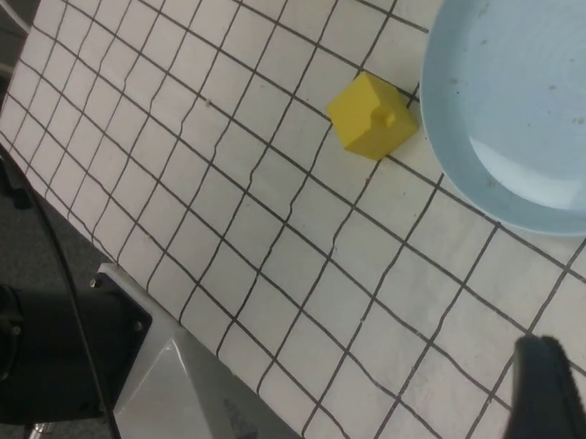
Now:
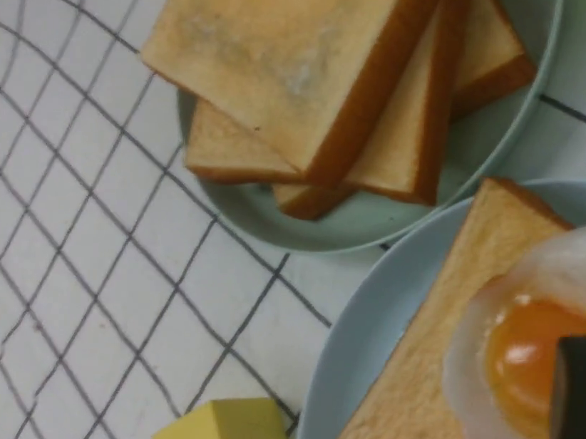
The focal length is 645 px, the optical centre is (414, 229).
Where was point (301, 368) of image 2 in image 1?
[413, 65]
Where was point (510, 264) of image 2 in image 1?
out of view
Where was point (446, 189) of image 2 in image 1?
out of view
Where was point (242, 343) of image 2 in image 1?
[370, 64]
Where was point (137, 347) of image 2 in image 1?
[292, 90]
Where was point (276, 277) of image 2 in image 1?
[389, 16]
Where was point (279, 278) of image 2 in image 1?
[391, 16]
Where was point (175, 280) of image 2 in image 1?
[315, 41]
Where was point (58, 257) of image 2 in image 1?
[220, 52]
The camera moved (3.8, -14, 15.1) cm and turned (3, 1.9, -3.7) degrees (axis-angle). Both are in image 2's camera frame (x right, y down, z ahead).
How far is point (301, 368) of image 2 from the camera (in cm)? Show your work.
Match in image 1: (413, 65)
Lens distortion: small
Without the rotation = (413, 65) rotated by (-3, -1.9, 3.7) degrees = (401, 100)
Parallax in y = 100 − 368 = -268 px
Pixels from centre = 100 − 229 = -129 px
Depth = (focal length × move down − pixels from centre × move ahead) ÷ parallax = (645 × (-14) − (-129) × 15.1) ÷ (-268) = (-9030 − (-1947.9)) ÷ (-268) = -7082.1 ÷ (-268) = 26.4 cm
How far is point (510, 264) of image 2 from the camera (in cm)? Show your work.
Match in image 1: out of view, so can't triangulate
Depth by eye ≈ 19.1 cm
